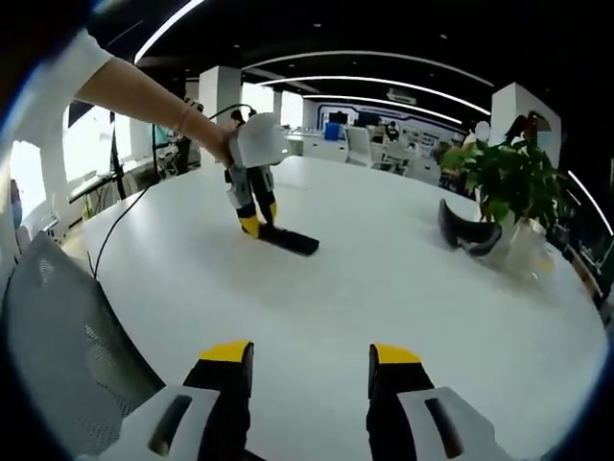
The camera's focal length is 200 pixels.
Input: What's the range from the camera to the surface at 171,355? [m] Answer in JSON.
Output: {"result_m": 0.154}
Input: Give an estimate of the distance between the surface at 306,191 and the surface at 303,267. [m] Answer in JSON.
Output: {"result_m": 0.345}
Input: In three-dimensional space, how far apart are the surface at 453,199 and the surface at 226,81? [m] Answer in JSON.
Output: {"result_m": 4.329}
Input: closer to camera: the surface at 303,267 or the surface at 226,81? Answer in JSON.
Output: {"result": "surface at 303,267"}
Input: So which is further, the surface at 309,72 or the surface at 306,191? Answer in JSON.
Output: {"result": "surface at 309,72"}
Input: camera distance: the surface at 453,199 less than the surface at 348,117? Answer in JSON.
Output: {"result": true}
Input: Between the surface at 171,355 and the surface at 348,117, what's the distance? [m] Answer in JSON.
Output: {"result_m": 6.081}
